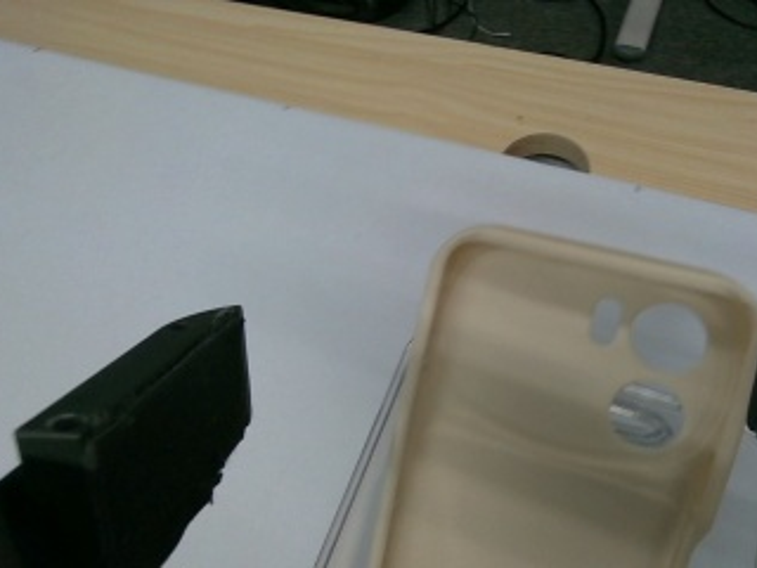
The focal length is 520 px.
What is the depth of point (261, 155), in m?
0.28
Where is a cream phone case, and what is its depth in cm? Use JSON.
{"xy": [526, 488], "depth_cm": 19.3}
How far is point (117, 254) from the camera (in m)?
0.27
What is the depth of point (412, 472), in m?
0.20
